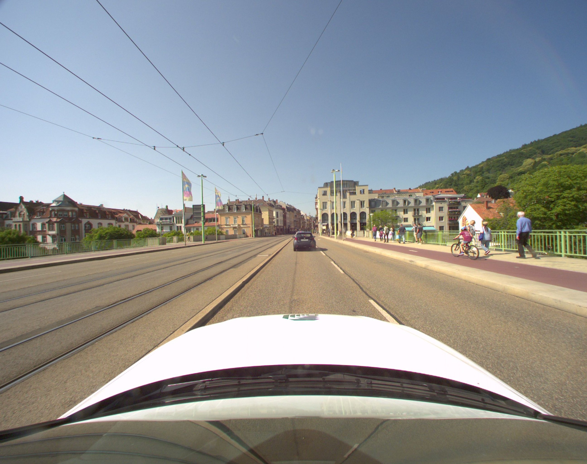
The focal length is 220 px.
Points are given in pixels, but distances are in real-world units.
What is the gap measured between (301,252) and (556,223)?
109 feet

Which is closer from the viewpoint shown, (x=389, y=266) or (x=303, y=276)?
(x=303, y=276)

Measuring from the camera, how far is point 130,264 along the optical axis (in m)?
11.8

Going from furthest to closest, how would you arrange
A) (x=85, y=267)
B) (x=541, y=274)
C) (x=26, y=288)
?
1. (x=85, y=267)
2. (x=26, y=288)
3. (x=541, y=274)

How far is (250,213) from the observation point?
69873mm

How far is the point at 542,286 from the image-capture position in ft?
15.8

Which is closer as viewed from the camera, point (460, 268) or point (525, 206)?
point (460, 268)

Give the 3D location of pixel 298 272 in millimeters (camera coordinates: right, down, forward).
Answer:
(23, 1519, 8105)

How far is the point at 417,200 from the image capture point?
225ft

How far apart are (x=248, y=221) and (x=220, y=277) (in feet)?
212

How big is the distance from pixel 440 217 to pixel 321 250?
59888mm

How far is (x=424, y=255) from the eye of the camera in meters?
10.8

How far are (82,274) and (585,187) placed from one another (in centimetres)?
4636

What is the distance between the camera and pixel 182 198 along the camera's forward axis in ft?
95.4

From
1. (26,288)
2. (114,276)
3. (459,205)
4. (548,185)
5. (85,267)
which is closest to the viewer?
(26,288)

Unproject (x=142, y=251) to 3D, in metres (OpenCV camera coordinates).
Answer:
(-14.76, 1.92, 20.84)

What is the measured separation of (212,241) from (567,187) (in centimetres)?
5022

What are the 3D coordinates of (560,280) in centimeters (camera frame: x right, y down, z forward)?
(630, 118, 527)

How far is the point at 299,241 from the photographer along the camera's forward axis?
16470 mm

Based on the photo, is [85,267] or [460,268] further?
[85,267]

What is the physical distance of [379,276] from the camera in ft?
23.8

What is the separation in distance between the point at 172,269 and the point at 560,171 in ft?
141

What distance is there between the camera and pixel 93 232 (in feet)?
226
